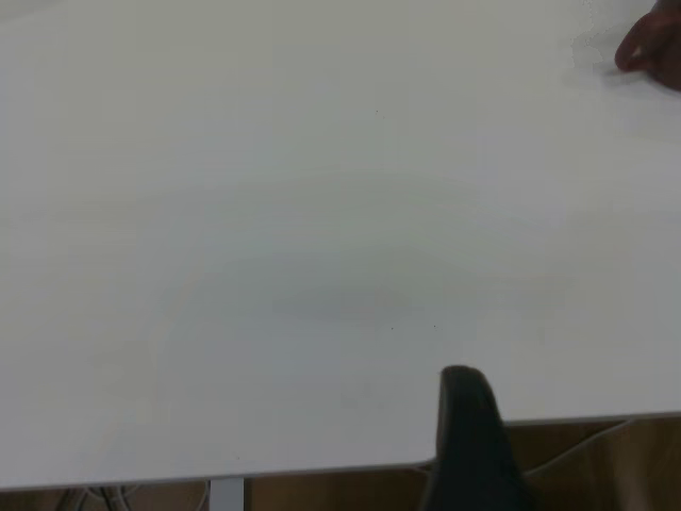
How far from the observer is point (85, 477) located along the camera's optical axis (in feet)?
1.435

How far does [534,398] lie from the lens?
1.496 feet

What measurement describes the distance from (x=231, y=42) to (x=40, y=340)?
0.307m

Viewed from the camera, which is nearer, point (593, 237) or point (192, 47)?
point (593, 237)

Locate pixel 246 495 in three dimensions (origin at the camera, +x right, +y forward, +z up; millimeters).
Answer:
(-198, 1281, -454)

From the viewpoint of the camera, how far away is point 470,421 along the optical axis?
10.3 centimetres

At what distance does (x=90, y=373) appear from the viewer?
1.535 feet

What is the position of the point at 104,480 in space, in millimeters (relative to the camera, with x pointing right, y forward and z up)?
(-161, 437, -145)

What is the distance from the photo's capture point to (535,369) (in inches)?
18.29

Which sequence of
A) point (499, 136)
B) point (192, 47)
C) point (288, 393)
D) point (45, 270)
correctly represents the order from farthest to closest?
point (192, 47) → point (499, 136) → point (45, 270) → point (288, 393)

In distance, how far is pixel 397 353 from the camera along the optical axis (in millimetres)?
470

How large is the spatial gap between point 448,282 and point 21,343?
1.038 feet

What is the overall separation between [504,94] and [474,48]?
5.7 centimetres

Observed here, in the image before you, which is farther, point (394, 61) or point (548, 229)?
point (394, 61)

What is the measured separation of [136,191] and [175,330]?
0.128 metres

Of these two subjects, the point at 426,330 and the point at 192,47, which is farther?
the point at 192,47

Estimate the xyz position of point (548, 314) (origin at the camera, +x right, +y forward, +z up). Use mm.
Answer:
(148, 482, -38)

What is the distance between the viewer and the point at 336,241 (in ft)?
1.674

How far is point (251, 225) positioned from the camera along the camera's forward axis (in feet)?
1.697

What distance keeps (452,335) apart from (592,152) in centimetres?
20.2

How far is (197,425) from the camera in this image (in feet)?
1.480

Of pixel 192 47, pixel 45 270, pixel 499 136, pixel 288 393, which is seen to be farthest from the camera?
pixel 192 47

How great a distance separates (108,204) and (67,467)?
0.203 metres
